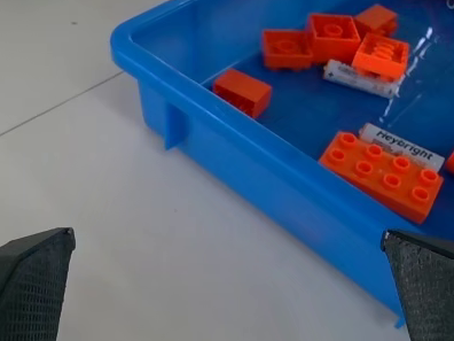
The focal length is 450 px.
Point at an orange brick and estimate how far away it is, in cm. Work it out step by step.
Pixel: (406, 185)
Edge pixels: (328, 148), (433, 201)
Span in pixels = sqrt((433 - 328)^2 + (201 - 148)^2) = 118 px
Actual span ≈ 5.8 cm
Depth = focal length * actual span / span in pixels = 450 * 5.8 / 118 = 22.1 cm
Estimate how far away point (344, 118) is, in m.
0.275
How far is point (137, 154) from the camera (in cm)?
25.7
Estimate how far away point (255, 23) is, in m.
0.294
